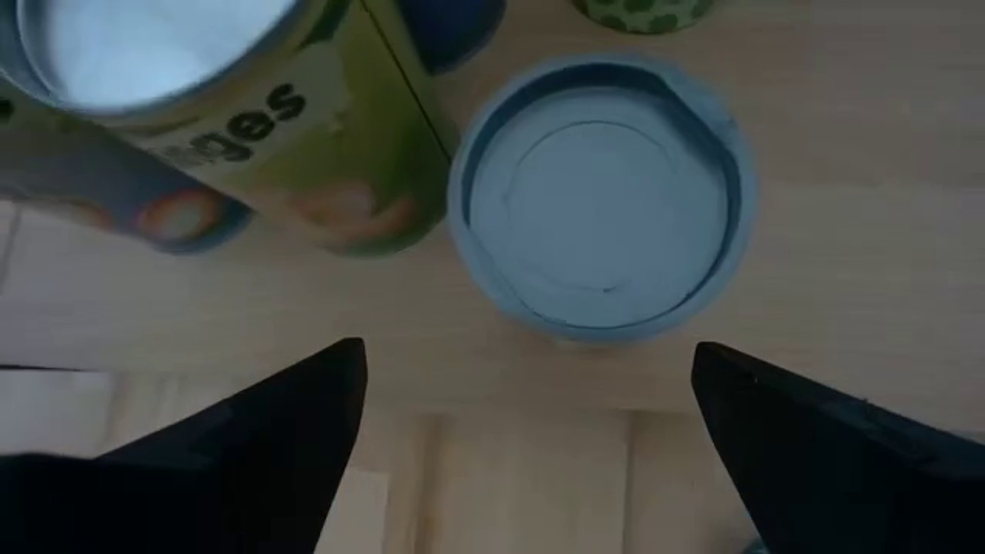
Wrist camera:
[request] Say whether the red-labelled tomato can seen at x=599, y=194 is less than 2.7 in from the pincer tips. Return a boolean.
[reply] True
